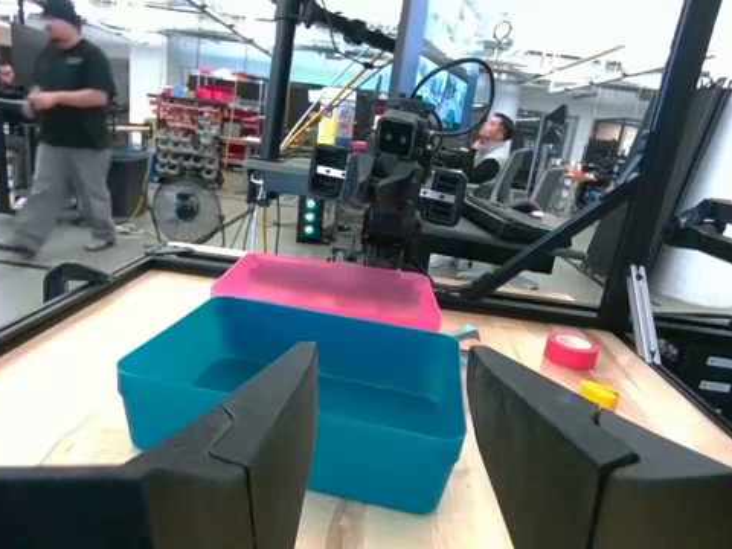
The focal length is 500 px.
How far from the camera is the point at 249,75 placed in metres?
4.06

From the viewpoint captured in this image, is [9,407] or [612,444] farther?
[9,407]

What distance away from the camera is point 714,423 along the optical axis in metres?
0.52

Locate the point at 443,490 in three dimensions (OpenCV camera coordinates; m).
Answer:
(0.052, 0.147, 0.335)

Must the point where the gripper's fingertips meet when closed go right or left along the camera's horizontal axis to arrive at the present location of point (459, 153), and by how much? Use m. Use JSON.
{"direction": "right", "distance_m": 0.102}

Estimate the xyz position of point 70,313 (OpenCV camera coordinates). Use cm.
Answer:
(-33.8, 4.4, 55.0)

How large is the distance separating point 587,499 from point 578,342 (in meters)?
0.61

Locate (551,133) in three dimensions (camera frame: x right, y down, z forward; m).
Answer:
(1.366, -1.045, 3.703)

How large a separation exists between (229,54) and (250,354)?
13.730 ft

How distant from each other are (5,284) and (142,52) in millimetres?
2534

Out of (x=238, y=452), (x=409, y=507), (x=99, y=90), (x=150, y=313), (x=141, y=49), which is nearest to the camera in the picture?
(x=238, y=452)

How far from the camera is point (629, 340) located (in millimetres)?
707

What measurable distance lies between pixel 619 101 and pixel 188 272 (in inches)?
156.81

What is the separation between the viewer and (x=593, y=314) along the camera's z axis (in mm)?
732

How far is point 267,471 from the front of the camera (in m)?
0.07

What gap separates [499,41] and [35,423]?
400.7 centimetres

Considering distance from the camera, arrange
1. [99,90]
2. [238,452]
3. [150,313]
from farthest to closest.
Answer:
1. [99,90]
2. [150,313]
3. [238,452]

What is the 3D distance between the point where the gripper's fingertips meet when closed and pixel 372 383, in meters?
0.40

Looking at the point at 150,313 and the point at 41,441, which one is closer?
the point at 41,441

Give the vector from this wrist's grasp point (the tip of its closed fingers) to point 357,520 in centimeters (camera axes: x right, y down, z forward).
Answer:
(-1.2, 14.7, 22.2)

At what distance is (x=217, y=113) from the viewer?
3.87 metres

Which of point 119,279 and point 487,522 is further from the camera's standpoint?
point 119,279

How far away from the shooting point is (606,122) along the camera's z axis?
146.77 inches

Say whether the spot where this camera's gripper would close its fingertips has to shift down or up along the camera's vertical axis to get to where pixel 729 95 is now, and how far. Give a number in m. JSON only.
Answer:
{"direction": "up", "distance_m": 0.796}

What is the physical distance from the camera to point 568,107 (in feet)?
12.75

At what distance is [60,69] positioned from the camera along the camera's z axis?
246.4 centimetres

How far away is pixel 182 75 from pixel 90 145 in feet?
5.84
